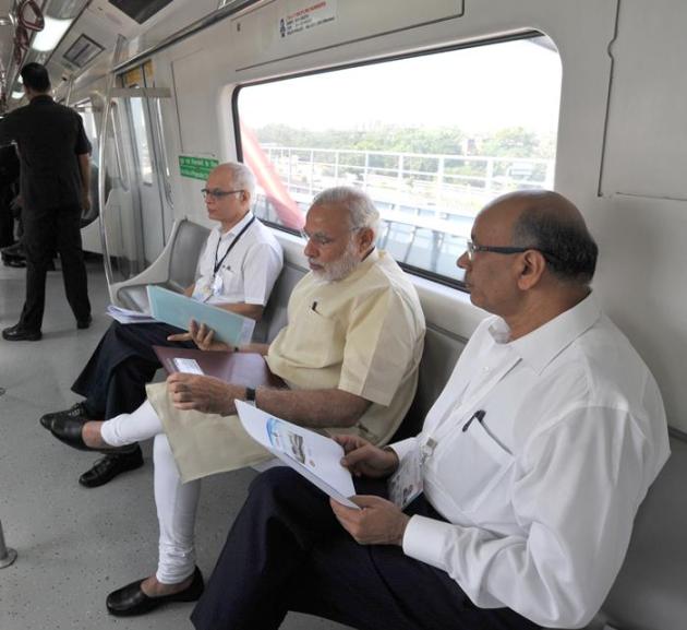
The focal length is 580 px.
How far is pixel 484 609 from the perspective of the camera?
1221mm

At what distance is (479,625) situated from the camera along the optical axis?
48.1 inches

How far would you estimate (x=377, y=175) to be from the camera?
2.94m

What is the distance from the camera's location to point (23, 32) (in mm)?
4484

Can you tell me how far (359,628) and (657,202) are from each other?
1248 mm

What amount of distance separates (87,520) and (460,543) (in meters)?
1.76

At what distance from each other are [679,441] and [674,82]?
820 mm

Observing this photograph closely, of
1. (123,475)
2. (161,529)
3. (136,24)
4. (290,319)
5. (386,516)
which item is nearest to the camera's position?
(386,516)

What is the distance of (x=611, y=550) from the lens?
1.02 metres

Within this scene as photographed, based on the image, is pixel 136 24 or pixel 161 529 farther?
pixel 136 24

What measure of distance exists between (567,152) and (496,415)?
29.6 inches

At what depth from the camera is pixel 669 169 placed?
132cm

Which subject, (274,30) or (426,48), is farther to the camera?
(274,30)

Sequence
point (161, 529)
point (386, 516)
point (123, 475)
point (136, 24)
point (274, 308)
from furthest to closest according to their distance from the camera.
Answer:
point (136, 24), point (274, 308), point (123, 475), point (161, 529), point (386, 516)

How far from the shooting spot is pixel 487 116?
2.12 m

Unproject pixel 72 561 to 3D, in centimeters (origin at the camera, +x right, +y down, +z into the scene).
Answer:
(-100, 91, 213)

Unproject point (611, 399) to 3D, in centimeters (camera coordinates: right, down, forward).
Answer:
(50, 16, 108)

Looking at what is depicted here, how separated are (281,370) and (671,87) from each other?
144 centimetres

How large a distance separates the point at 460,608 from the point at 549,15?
4.85ft

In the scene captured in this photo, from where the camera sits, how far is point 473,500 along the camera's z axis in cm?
136

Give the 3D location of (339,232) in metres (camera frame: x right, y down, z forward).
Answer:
(-0.01, -0.29, 1.98)

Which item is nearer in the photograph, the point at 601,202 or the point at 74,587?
the point at 601,202

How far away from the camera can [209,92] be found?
151 inches
